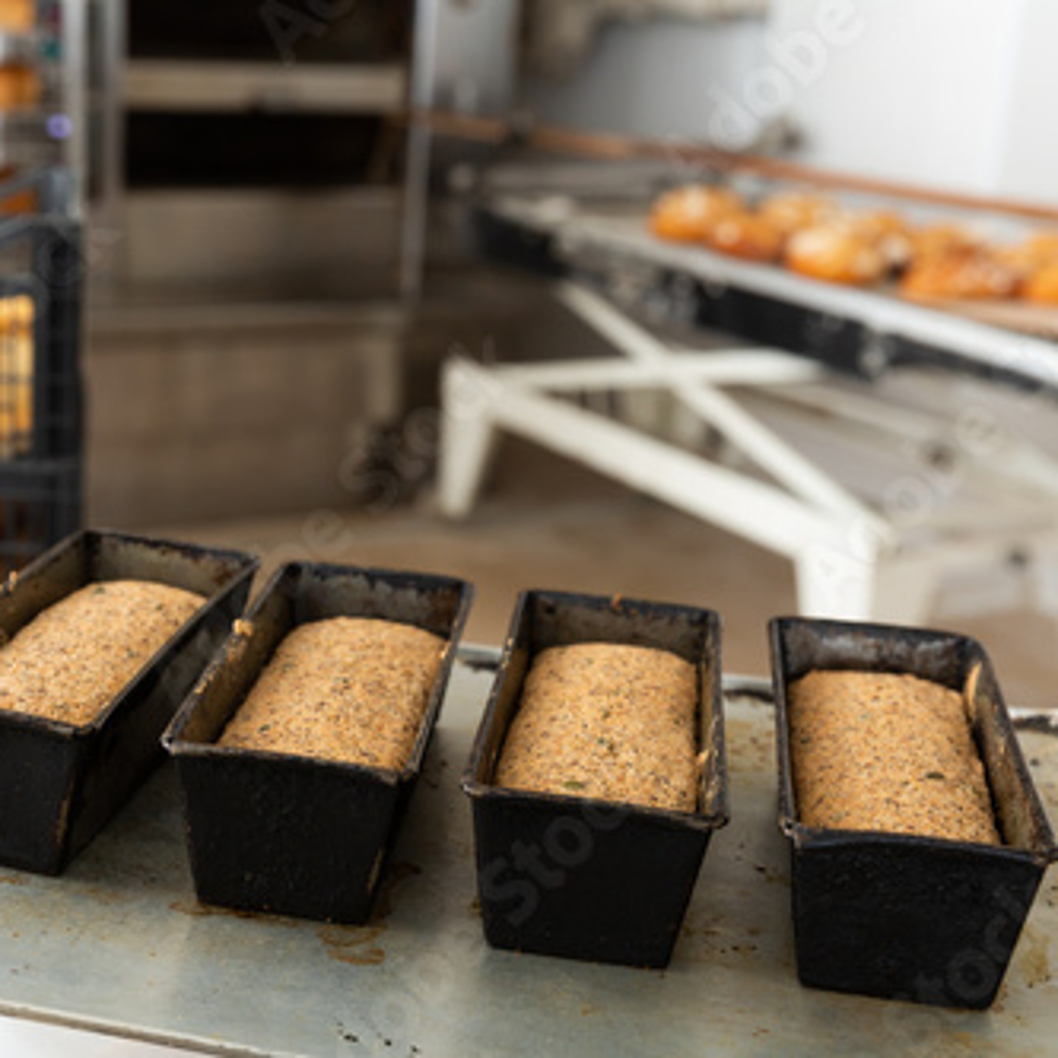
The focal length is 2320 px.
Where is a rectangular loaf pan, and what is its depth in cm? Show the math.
Position in the image: (910, 878)
Edges: (881, 627), (932, 1002)
Size in the image = √((932 − 881)² + (1002 − 627)²) = 378 px
Physical size ≈ 17.6 cm
Distance from the camera = focal length × physical size ÷ size in the image = 2320 × 17.6 ÷ 378 = 108.0 cm
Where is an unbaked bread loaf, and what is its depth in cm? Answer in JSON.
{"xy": [77, 652], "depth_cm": 120.7}
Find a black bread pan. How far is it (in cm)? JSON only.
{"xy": [30, 754], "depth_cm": 111.4}
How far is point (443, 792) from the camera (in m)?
1.255
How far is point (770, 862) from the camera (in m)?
1.202
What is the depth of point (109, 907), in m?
1.134
